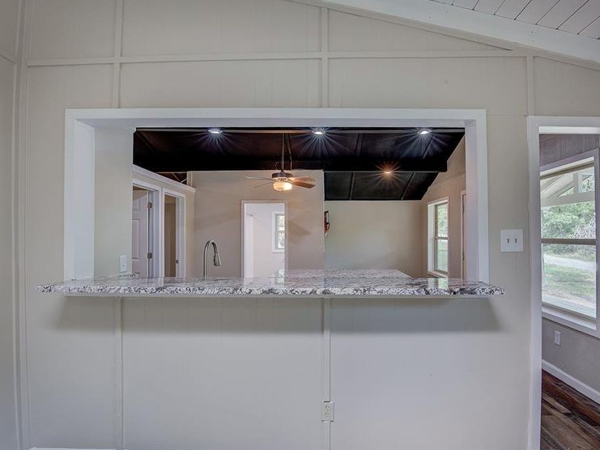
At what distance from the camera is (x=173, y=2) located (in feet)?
6.13

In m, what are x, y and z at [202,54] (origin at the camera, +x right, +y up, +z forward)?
(-0.53, 0.94, 1.85)

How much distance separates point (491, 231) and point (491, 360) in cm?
71

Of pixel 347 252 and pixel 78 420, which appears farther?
pixel 347 252

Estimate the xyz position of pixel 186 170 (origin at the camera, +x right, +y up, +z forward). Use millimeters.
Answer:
(-1586, 772, 4766)

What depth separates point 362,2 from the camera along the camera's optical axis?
174 centimetres

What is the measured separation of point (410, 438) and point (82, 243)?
2118 mm

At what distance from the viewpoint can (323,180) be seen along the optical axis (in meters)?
5.33

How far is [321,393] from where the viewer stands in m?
1.78

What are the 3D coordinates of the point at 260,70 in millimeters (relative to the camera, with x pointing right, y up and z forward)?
(-210, 845, 1817)

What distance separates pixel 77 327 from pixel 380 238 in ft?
17.6

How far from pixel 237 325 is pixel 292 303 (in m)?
0.33

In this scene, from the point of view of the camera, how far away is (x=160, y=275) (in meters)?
4.32

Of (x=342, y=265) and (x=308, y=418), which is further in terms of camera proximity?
(x=342, y=265)

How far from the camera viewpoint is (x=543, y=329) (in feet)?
9.62

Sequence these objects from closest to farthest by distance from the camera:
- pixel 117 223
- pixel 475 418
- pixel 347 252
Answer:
pixel 475 418 < pixel 117 223 < pixel 347 252

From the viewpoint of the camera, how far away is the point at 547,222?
301 cm

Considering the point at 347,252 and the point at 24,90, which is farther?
the point at 347,252

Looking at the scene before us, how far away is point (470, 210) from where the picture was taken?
5.76ft

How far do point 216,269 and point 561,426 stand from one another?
4617 mm

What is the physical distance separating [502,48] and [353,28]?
82 cm

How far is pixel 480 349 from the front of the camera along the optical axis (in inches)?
66.8

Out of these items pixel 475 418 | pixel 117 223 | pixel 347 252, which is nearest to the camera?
pixel 475 418
